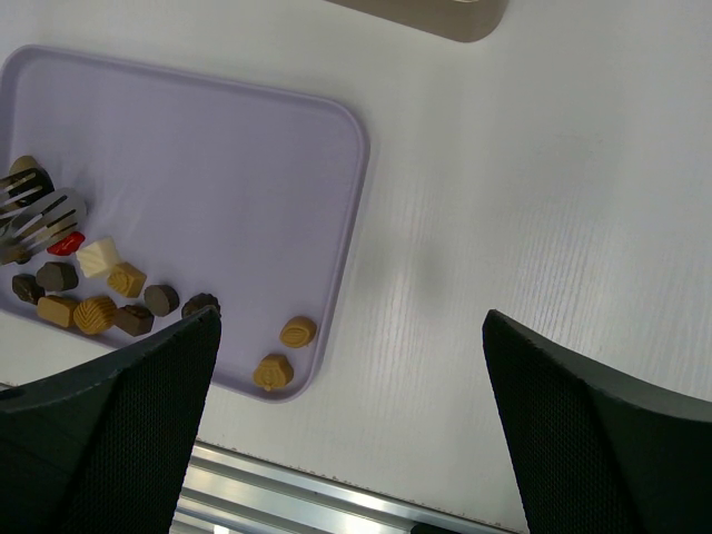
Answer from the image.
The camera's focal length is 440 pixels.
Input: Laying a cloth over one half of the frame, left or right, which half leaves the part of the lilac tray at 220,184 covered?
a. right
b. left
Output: b.
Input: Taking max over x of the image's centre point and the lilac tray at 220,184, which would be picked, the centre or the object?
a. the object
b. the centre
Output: b.
